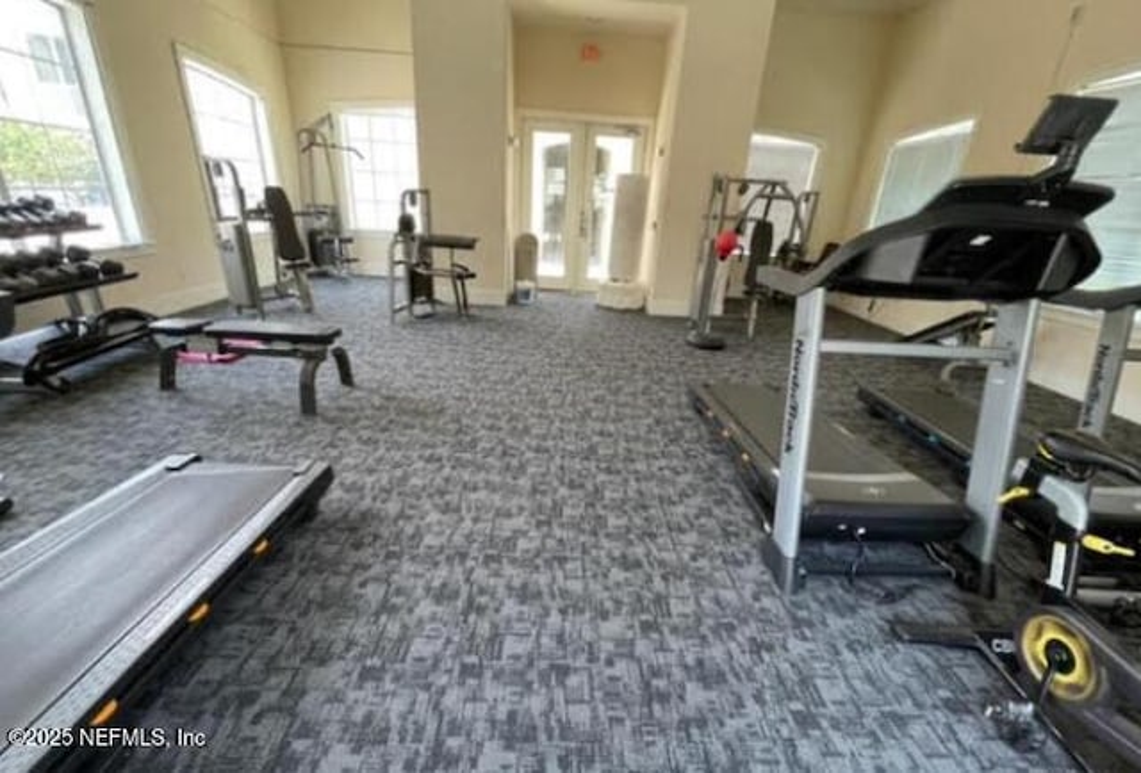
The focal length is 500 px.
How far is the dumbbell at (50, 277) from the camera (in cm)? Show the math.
Edge pixels: (32, 277), (68, 274)
True size ≈ 23.9 cm
Apparent size = √((68 - 32)² + (277 - 274)²) = 36 px
Distance from the camera = focal length · true size / apparent size = 500 · 23.9 / 36 = 331.9 cm
